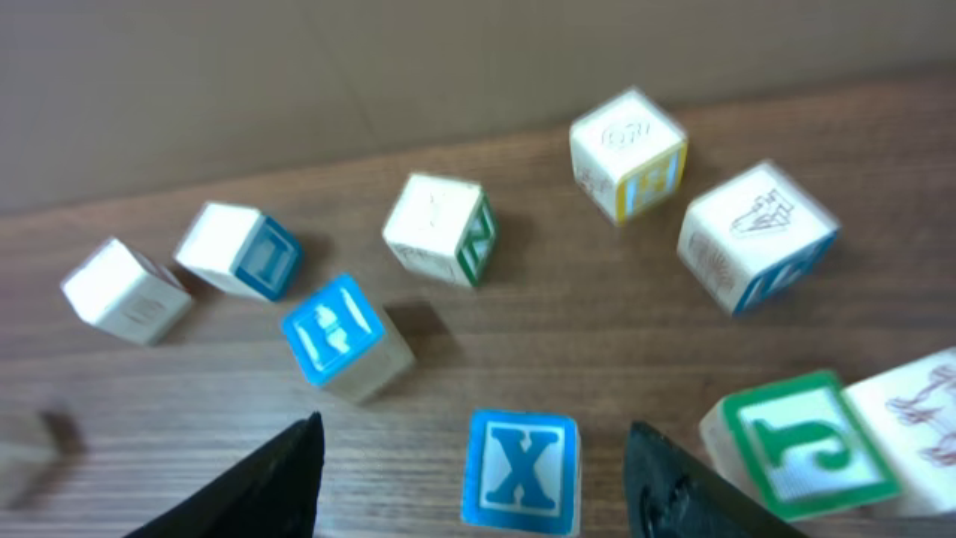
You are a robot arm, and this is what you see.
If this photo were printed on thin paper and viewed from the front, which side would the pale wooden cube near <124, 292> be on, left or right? left
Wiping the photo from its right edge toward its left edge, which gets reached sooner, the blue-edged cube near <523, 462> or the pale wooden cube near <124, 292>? the blue-edged cube
